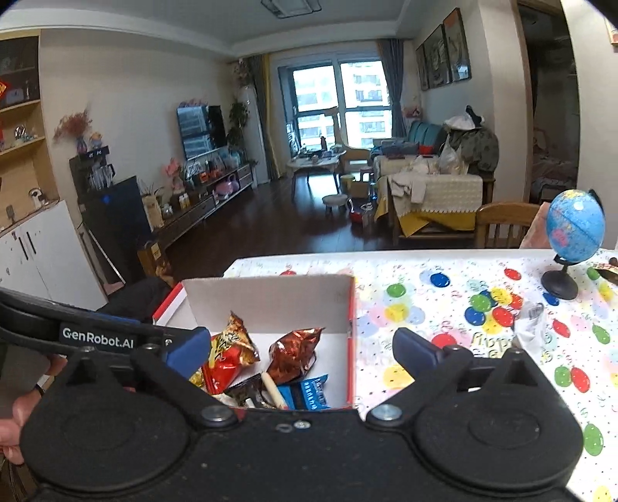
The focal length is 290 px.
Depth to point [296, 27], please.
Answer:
around 3.229 m
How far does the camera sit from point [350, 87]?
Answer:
around 4.146 m
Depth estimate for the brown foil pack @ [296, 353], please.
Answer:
around 0.355 m
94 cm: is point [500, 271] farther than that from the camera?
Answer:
no
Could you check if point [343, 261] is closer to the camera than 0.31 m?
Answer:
no
